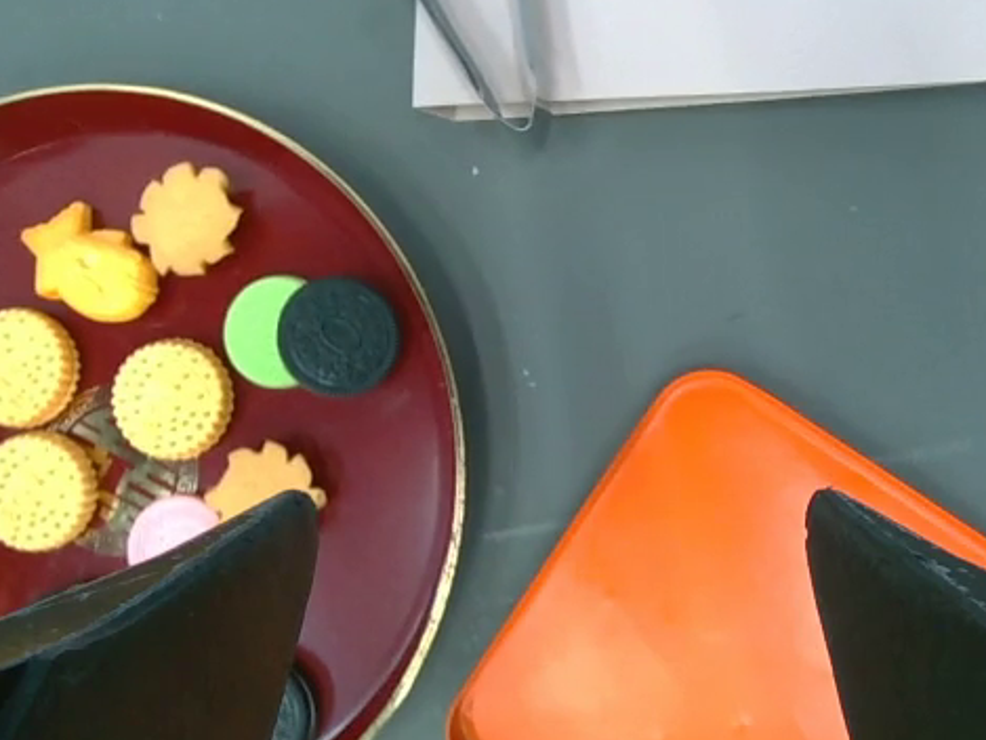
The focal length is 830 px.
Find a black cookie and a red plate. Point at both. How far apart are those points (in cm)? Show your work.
Black cookie: at (339, 326), depth ≈ 31.0 cm
Red plate: at (3, 167), depth ≈ 34.0 cm
Difference across the image ≈ 16.6 cm
Depth difference = 34.0 - 31.0 = 3.0 cm
Total distance = √(difference across the image² + depth difference²) = √(16.6² + 3.0²) = 16.9 cm
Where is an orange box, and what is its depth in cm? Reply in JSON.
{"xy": [648, 713], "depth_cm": 31.6}
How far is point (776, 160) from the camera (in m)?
0.319
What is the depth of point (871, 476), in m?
0.310
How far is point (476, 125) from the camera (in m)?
0.330
